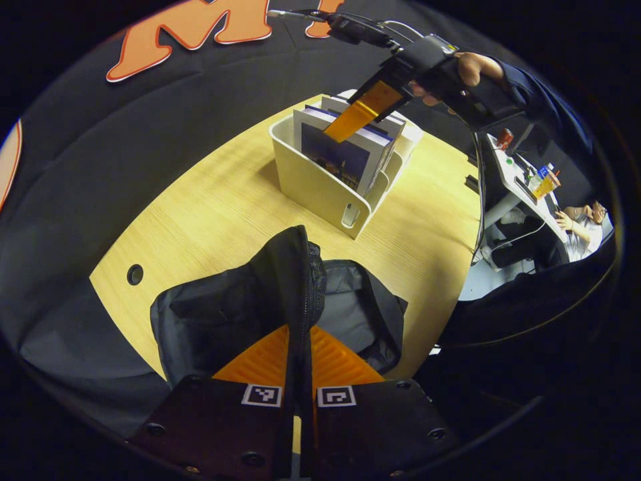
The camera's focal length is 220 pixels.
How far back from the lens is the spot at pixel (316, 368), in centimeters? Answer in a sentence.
The distance between the lens and the spot at pixel (316, 368) is 8.3 centimeters.
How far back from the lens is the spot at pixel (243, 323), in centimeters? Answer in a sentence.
The distance between the lens and the spot at pixel (243, 323) is 35.2 centimeters.
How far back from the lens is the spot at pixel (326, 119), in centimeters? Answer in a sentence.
The distance between the lens and the spot at pixel (326, 119) is 29.3 centimeters.
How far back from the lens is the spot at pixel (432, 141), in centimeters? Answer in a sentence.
The distance between the lens and the spot at pixel (432, 141) is 70.6 centimeters.
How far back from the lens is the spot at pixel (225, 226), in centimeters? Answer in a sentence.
The distance between the lens and the spot at pixel (225, 226) is 47.0 centimeters.
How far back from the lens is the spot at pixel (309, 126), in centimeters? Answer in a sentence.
The distance between the lens and the spot at pixel (309, 126) is 32.1 centimeters.
